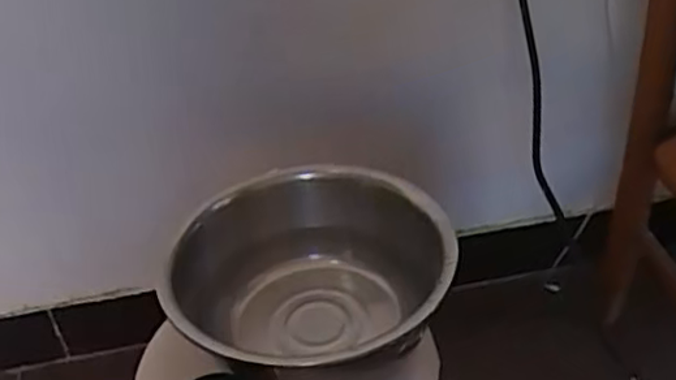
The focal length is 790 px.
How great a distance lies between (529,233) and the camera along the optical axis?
1.207 metres

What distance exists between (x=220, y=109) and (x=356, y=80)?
0.209 meters

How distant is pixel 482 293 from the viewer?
126.4 cm

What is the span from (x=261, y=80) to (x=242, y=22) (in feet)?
0.724

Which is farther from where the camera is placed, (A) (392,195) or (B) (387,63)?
(B) (387,63)

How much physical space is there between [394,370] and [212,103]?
2.061 ft

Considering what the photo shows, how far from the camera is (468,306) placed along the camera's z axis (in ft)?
4.133

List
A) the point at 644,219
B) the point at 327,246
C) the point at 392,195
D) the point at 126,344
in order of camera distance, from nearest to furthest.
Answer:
the point at 392,195 → the point at 327,246 → the point at 126,344 → the point at 644,219

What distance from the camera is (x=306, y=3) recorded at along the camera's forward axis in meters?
0.839

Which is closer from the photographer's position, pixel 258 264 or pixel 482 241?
pixel 258 264

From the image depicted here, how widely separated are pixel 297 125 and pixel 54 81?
0.559 meters

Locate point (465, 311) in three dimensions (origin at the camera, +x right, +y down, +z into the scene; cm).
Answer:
(20.4, 19.4, 125.6)

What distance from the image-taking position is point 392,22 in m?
0.969

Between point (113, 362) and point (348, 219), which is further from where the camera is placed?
point (113, 362)

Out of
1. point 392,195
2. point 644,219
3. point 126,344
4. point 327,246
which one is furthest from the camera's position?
point 644,219

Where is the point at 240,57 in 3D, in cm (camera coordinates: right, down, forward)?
(-12.6, -17.0, 102.1)

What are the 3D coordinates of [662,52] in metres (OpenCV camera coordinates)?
(0.481, -0.204, 1.165)

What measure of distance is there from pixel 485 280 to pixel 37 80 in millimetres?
792

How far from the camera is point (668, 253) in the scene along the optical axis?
3.983 ft

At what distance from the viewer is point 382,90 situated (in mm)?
1170

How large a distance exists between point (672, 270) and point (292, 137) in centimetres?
62.9

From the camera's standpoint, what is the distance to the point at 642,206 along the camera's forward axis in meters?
1.234

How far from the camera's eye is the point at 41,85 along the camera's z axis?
71.3 centimetres
